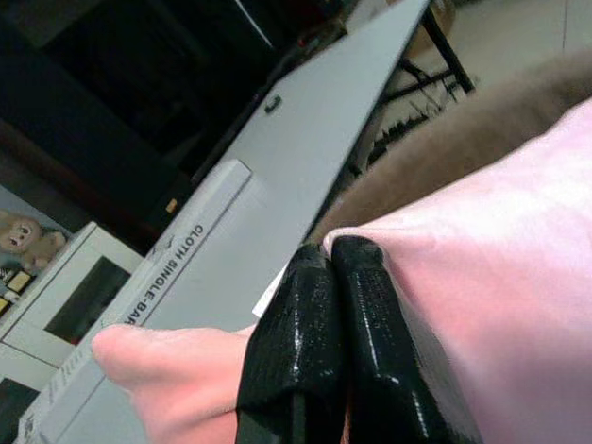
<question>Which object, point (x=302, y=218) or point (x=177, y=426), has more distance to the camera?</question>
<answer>point (x=302, y=218)</answer>
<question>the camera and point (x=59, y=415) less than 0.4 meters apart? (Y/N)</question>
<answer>N</answer>
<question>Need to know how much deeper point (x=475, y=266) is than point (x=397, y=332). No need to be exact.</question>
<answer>around 0.04 meters</answer>
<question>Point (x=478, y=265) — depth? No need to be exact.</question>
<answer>around 0.10 meters</answer>
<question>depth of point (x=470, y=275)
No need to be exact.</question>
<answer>around 0.10 meters</answer>
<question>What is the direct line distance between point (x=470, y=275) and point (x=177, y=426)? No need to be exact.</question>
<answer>around 0.10 meters</answer>
